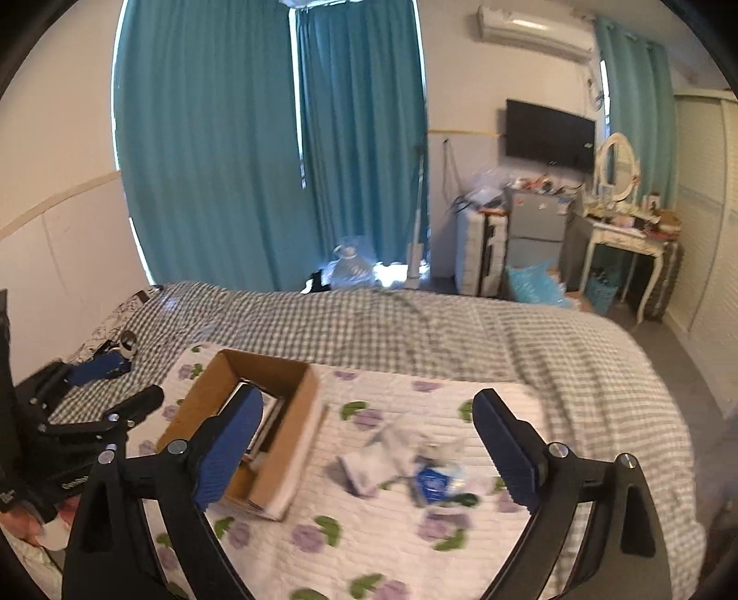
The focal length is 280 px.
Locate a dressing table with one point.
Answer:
(622, 231)

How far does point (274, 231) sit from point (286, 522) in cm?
167.0

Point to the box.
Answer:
[290,443]

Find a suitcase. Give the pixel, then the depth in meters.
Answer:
(479, 249), 1.651 meters

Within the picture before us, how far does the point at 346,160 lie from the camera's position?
1.966 m

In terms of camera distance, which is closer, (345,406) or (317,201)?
(345,406)

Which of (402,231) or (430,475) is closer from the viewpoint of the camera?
(430,475)

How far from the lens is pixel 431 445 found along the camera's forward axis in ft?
1.131

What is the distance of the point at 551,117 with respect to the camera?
130.9 cm

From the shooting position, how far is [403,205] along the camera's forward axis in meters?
2.075

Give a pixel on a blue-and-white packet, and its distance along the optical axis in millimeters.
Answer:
(433, 479), 331 millimeters

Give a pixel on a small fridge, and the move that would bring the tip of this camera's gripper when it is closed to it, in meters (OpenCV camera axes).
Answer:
[535,226], offset (1.034, -0.551, 1.370)

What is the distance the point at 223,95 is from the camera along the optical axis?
39.58 inches

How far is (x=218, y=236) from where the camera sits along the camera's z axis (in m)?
1.236

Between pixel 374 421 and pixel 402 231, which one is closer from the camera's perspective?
pixel 374 421

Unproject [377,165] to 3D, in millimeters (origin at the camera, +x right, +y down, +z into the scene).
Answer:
(63, -1077, 1936)

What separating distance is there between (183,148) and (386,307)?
1.119m

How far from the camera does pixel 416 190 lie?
1990 mm

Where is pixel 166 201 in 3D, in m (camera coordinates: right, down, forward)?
(-0.828, -0.442, 0.889)

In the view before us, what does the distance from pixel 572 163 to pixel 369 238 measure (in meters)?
1.721

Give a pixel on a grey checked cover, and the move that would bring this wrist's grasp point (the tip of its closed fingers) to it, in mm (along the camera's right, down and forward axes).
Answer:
[415,323], offset (98, -7, 463)

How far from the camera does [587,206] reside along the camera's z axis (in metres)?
1.437

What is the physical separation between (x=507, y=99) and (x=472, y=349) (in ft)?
6.261
